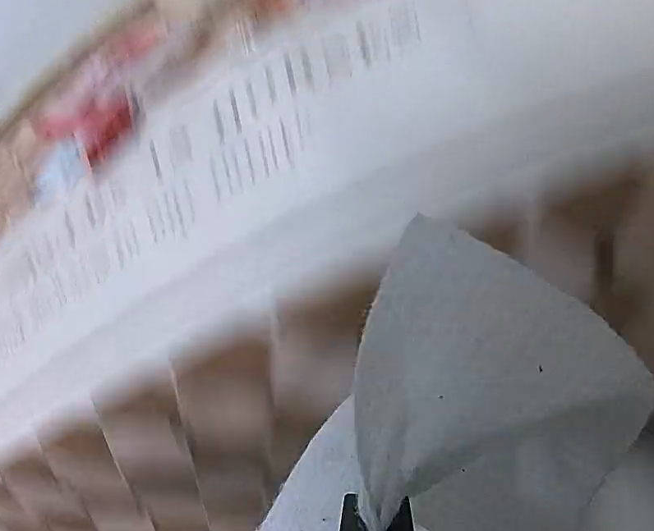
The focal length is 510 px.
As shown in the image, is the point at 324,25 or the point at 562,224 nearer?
the point at 562,224

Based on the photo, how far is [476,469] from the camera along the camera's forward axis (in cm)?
11.3

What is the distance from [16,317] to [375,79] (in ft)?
0.918

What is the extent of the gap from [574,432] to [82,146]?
445 mm

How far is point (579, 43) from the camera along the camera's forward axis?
195 mm

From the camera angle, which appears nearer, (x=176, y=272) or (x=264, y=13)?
(x=176, y=272)

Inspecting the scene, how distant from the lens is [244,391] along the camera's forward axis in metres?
0.236

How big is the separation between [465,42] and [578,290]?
0.432ft

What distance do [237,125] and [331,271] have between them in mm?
131

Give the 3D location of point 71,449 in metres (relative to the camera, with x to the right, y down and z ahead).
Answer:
(-0.150, 0.097, 0.253)

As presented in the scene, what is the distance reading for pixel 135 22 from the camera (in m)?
0.591

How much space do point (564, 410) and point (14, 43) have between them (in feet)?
2.614

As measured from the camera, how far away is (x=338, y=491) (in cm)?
11.5

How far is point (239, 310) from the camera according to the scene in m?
0.206

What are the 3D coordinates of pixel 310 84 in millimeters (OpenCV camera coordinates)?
(-10, -99, 266)

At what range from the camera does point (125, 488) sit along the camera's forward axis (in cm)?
29.4

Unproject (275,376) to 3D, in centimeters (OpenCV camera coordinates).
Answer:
(-2.4, 5.1, 23.1)

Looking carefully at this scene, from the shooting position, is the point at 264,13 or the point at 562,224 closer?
the point at 562,224

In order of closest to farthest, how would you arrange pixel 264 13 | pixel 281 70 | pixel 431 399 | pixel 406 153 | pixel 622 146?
pixel 431 399, pixel 622 146, pixel 406 153, pixel 281 70, pixel 264 13

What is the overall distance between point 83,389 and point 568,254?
23.6 cm

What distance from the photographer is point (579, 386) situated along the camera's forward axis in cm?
11.5

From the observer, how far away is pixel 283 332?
212 mm

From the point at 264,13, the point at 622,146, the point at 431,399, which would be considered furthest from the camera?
the point at 264,13
